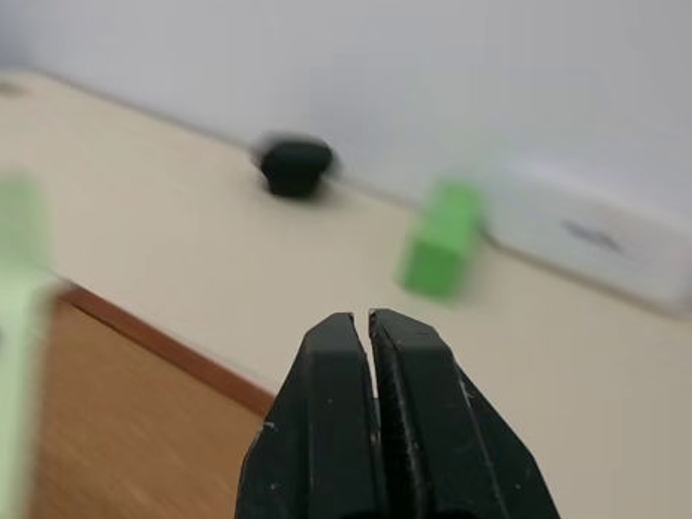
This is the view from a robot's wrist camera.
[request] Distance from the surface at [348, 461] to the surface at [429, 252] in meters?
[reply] 0.475
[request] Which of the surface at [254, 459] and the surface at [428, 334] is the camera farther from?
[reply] surface at [428, 334]
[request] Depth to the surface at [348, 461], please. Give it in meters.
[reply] 0.062
